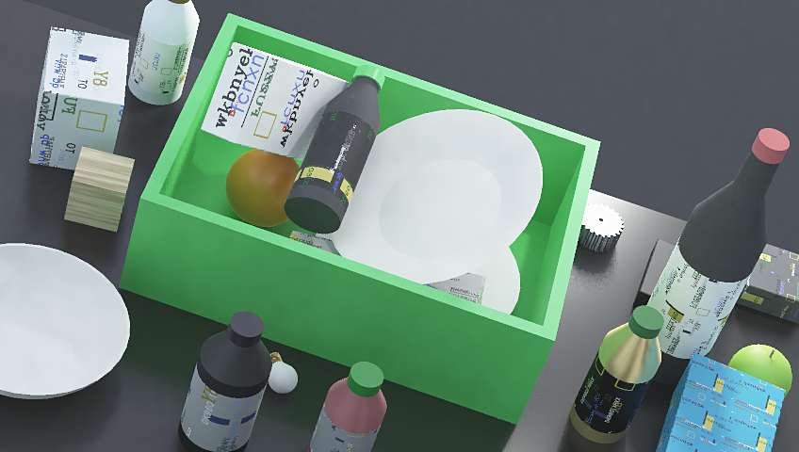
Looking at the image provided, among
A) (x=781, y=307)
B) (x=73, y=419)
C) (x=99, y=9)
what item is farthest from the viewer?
(x=99, y=9)

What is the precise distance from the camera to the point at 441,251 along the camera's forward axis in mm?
2032

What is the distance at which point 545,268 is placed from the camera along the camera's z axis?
2.159m

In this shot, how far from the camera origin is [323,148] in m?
2.035

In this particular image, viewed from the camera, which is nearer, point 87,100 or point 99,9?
point 87,100

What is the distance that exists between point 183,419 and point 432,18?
7.019 ft

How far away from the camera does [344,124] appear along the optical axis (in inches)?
80.67

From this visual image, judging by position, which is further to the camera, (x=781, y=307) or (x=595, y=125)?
(x=595, y=125)

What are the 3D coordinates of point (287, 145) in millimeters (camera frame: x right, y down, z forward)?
(-107, -77, 2058)

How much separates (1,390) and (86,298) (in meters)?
0.160

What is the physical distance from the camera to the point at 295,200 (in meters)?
2.011

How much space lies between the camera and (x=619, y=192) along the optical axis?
3.747m

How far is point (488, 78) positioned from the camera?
388.0cm

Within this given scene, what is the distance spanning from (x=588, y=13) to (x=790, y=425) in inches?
80.75

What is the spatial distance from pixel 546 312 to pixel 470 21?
80.75 inches

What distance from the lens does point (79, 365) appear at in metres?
1.948

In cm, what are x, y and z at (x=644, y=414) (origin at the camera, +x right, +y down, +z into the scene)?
(23.8, 18.4, 209.9)
